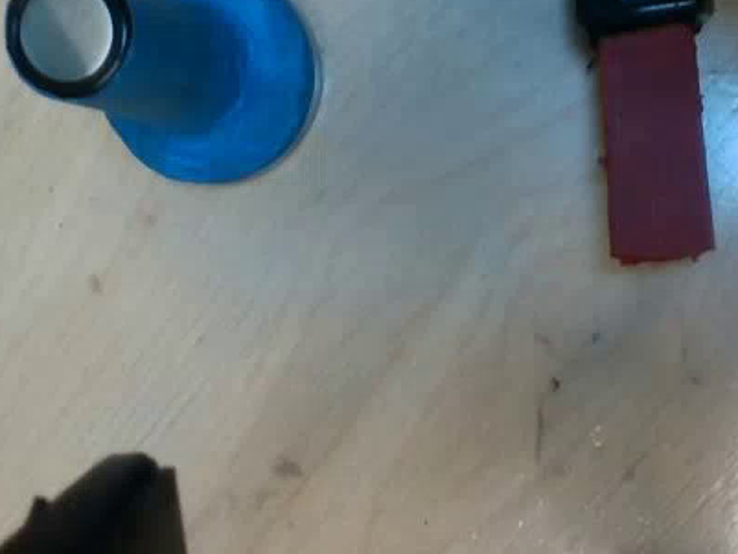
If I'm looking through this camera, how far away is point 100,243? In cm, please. 28.3 cm.
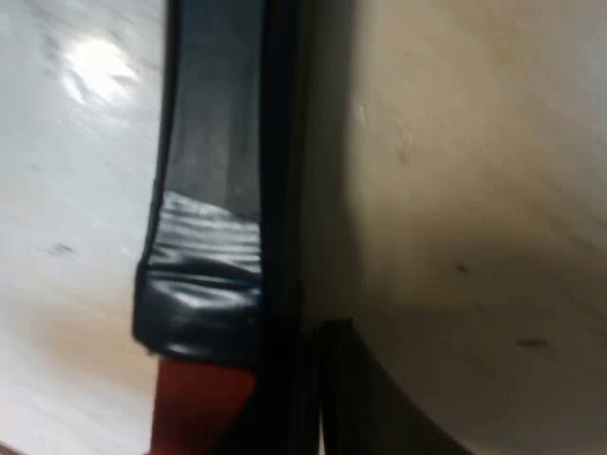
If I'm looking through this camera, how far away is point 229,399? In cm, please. 10.1 cm.
